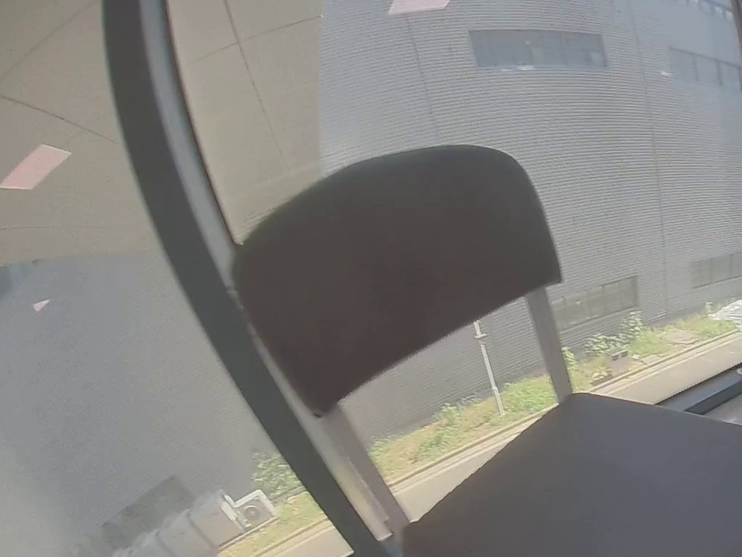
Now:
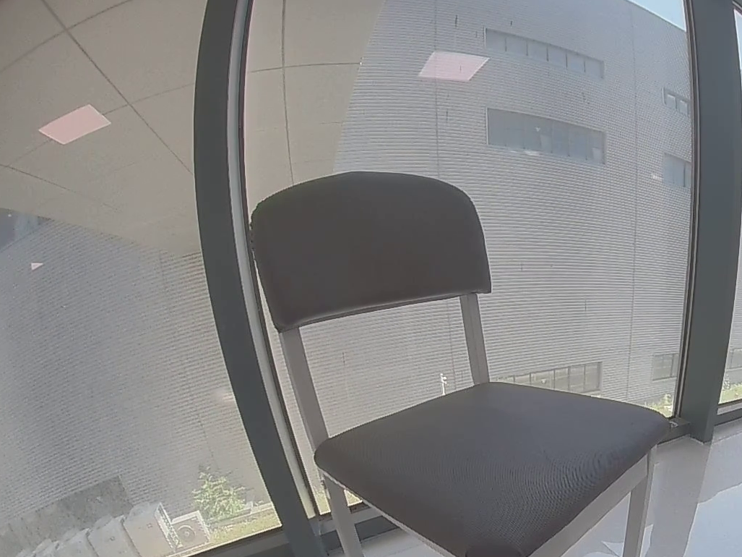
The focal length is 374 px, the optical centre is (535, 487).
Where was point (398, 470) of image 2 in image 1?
out of view
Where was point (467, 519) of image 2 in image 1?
out of view
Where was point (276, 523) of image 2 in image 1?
[346, 549]
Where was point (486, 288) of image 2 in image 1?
[553, 277]
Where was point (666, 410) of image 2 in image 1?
[734, 345]
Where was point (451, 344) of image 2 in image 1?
[506, 328]
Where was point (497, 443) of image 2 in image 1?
[632, 533]
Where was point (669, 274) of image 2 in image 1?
[735, 202]
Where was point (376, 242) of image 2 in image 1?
[413, 261]
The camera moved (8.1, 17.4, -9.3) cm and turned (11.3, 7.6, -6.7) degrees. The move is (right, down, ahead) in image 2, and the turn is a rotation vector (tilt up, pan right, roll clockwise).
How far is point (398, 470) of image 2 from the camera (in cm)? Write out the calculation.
Match in image 1: out of view, so can't triangulate
Depth by eye: about 38.7 cm
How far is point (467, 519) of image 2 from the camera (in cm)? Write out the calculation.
Match in image 1: out of view, so can't triangulate
Depth by eye: about 31.5 cm
